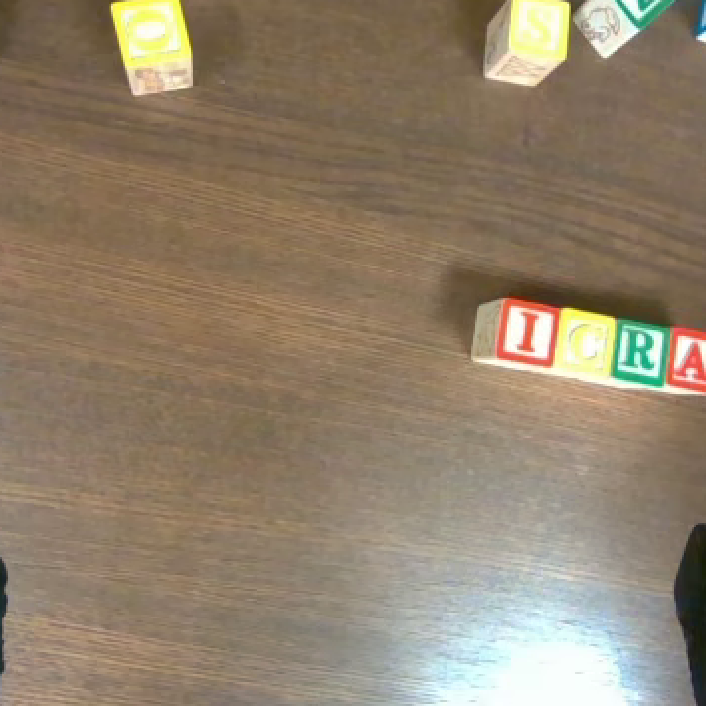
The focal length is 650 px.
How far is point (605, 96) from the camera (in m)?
0.357
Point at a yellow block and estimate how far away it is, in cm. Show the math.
Pixel: (587, 329)
Edges: (580, 376), (589, 313)
Size in pixels = sqrt((589 - 580)^2 + (376 - 313)^2) = 64 px
Physical size: about 3.1 cm
Depth = focal length * physical size / size in pixels = 650 * 3.1 / 64 = 31.5 cm
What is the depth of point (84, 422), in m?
0.302
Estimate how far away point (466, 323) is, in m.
0.336
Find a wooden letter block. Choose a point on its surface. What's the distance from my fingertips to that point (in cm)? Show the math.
Where the fingertips would meet: pixel (313, 578), depth: about 9.5 cm
Wooden letter block: pixel (526, 52), depth: about 31.7 cm
Forward = object depth - fingertip depth = 31.7 - 9.5 = 22.2 cm
Right of the fingertips: about 10.3 cm
Down from the fingertips: about -18.0 cm
Distance = sqrt(forward^2 + right^2 + down^2) = sqrt(22.2^2 + 10.3^2 + (-18.0)^2) = 30.4 cm
